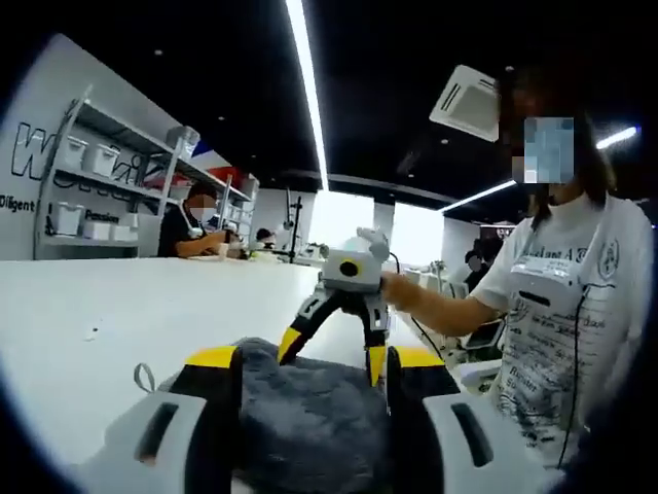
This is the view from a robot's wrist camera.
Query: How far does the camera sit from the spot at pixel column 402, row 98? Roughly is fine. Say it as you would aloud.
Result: two thousand two hundred five millimetres
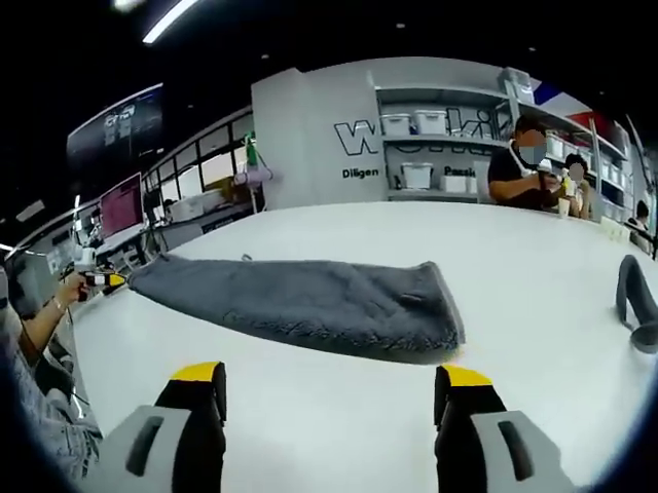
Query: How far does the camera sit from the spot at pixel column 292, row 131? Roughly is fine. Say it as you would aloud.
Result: two thousand four hundred forty-nine millimetres
